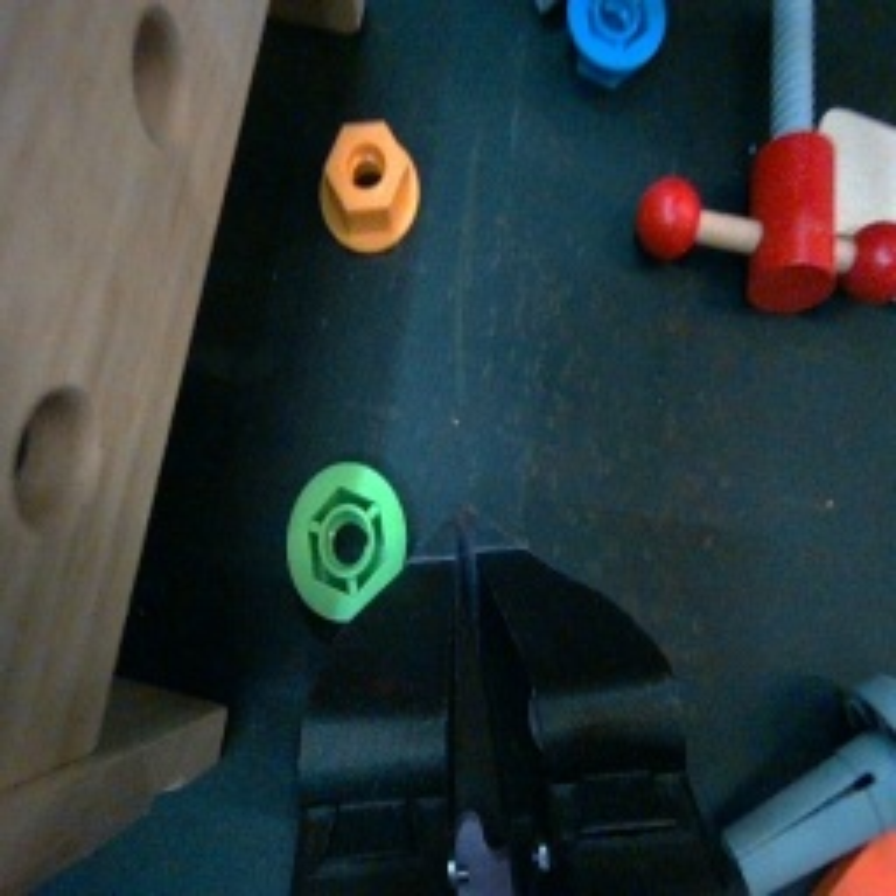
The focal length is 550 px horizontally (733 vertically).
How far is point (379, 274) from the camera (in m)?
0.185
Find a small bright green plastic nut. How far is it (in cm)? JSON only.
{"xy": [348, 540], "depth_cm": 16.8}
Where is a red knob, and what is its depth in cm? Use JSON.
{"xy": [666, 222], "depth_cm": 17.5}
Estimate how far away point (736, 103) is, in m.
0.197
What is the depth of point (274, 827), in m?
0.159
